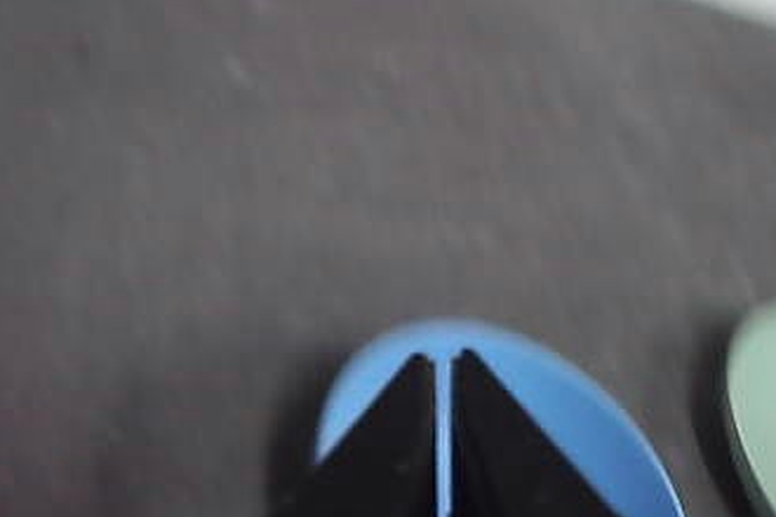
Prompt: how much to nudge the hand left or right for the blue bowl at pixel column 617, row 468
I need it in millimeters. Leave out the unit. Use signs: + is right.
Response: +62

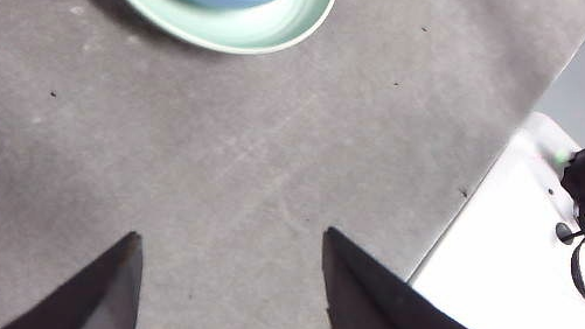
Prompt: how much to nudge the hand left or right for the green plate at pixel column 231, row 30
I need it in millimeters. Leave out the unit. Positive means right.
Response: -3

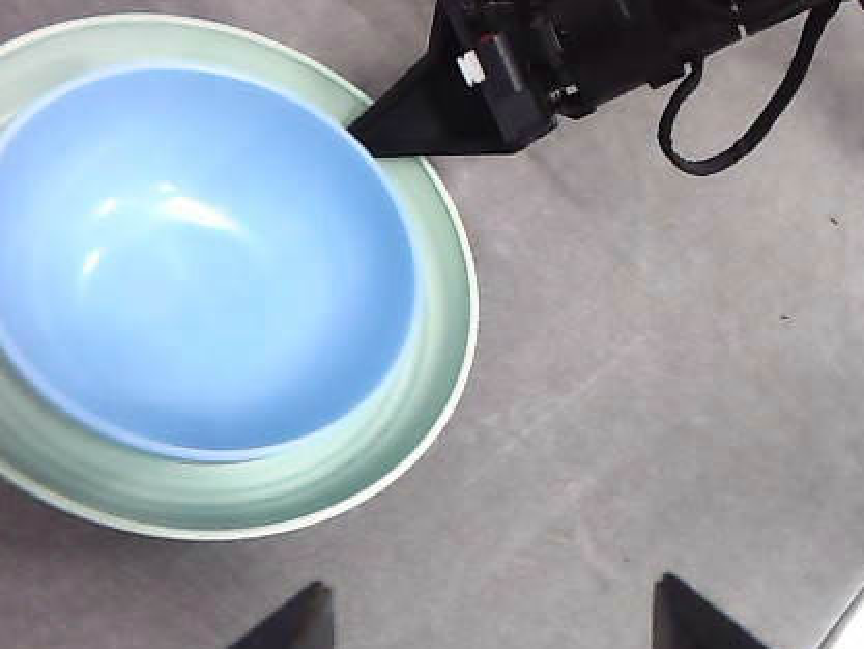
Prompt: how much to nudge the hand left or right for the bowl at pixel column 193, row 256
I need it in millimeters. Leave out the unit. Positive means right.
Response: -113

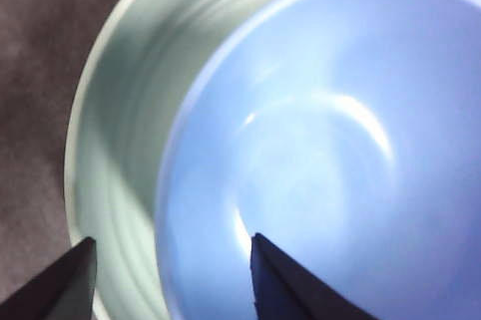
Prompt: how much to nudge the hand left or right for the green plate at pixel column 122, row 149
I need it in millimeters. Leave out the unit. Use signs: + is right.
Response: -20

